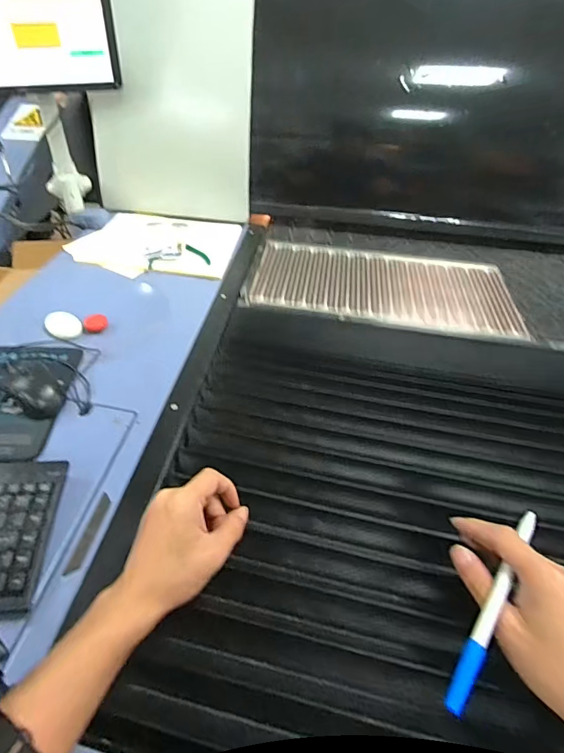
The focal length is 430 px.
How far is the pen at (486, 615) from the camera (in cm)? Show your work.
Edges: (530, 511), (450, 712)
Actual size across the view ≈ 16.7 cm
Apparent size = √((530 − 450)² + (712 − 511)²) = 216 px
Distance = focal length × actual size / apparent size = 430 × 16.7 / 216 = 33.2 cm
